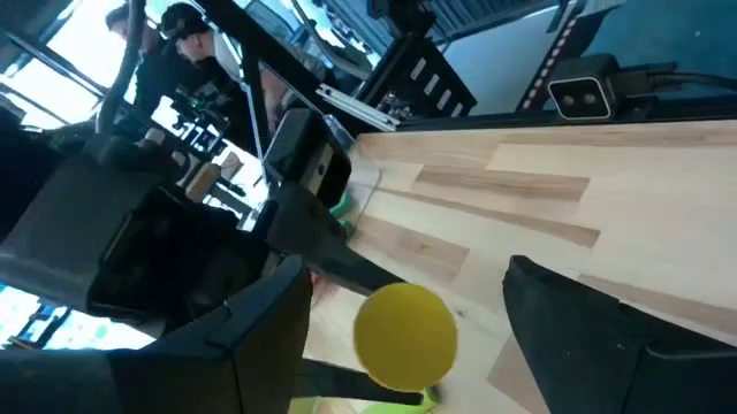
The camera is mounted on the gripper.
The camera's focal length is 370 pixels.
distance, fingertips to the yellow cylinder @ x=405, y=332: 0.6 in.
